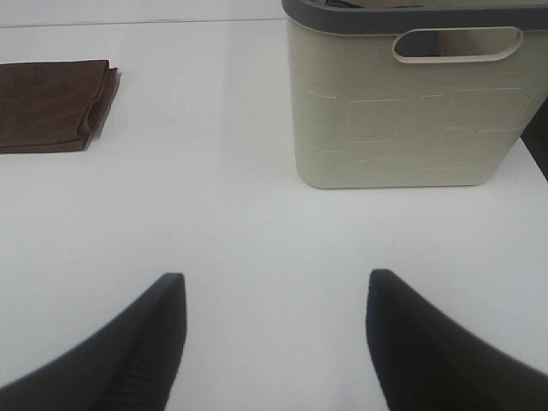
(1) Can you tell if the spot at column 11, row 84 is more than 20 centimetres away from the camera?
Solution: Yes
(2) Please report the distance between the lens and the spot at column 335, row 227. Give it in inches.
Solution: About 17 inches from the camera.
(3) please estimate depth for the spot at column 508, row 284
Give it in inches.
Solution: The spot at column 508, row 284 sits about 15 inches away.
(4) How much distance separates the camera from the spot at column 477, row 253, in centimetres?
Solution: 41 centimetres from the camera.
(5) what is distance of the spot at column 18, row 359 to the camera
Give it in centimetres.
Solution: I'd estimate 35 centimetres.
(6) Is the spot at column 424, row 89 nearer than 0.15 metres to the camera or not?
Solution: No
